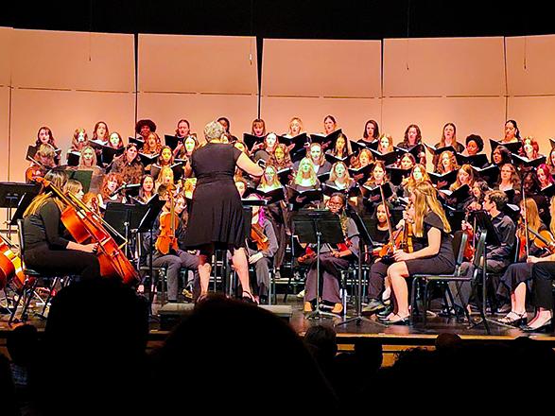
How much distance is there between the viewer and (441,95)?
38.3 ft

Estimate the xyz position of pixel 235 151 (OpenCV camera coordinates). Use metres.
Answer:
(-0.30, -0.41, 6.14)

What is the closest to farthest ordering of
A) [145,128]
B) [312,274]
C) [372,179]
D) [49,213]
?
[49,213], [312,274], [372,179], [145,128]

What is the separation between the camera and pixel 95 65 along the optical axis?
11.9 m

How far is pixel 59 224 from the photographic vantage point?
6.52 metres

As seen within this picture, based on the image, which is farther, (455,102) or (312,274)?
(455,102)

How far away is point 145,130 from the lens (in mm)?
11164

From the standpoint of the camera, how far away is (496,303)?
8.24 metres

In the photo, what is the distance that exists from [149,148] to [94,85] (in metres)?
1.78

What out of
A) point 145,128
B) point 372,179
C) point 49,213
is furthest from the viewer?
point 145,128

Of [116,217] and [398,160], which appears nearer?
[116,217]

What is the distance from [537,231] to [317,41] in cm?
508

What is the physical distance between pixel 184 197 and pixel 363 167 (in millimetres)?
1949

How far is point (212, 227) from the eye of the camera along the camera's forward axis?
615 cm

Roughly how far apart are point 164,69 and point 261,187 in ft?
12.8

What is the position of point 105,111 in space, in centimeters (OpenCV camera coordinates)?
(-240, -135, 1187)

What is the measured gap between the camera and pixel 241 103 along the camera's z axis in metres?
12.0

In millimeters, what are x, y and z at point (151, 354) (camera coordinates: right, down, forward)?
(-182, 211, 1229)

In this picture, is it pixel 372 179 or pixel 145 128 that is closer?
pixel 372 179

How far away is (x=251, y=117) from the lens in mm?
11989

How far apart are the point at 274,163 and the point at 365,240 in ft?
11.1

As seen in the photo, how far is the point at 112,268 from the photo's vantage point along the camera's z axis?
649cm

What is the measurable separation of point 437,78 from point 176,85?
3.66m
